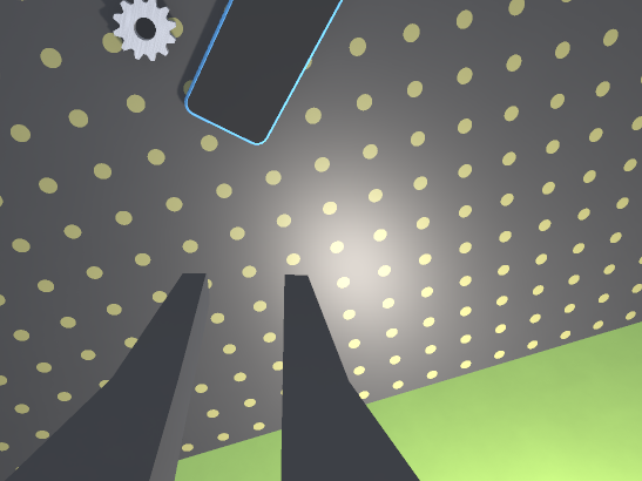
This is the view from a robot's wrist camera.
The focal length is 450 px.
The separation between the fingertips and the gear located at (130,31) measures 10.2 inches.
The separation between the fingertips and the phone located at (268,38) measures 10.2 inches.
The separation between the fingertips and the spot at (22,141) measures 11.8 inches.
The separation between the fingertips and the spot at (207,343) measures 14.5 inches.
